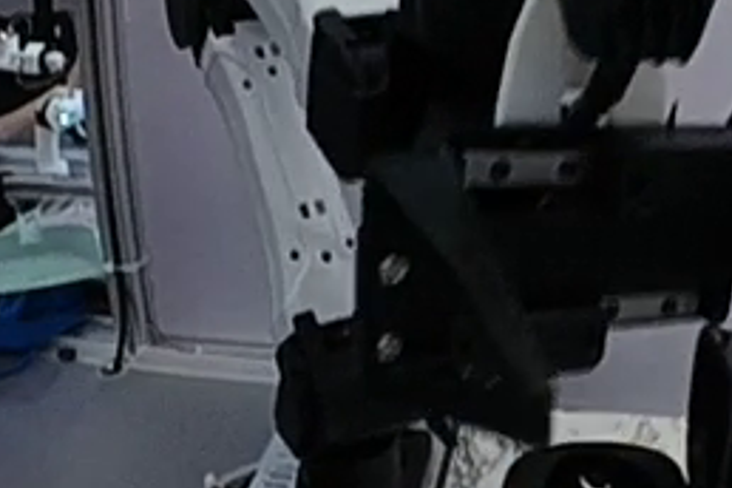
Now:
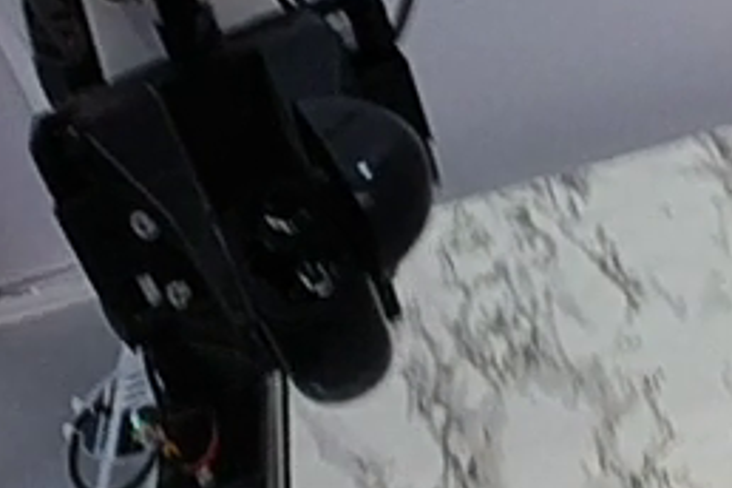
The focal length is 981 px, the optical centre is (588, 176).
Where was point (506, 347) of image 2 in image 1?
out of view
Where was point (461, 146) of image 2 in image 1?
[662, 360]
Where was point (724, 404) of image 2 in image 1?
out of view
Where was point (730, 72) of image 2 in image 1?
out of view
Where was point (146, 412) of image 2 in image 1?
out of view
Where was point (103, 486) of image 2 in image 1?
out of view
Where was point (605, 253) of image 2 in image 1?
out of view
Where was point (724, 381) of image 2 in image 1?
out of view
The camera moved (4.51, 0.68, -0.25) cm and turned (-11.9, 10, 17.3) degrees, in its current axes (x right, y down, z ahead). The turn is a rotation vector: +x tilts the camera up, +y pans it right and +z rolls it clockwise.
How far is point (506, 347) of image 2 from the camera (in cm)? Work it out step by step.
In image 1: out of view, so can't triangulate
Depth by eye ≈ 60.2 cm
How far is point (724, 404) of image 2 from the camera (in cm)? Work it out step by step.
In image 1: out of view, so can't triangulate
Depth by eye ≈ 53.3 cm
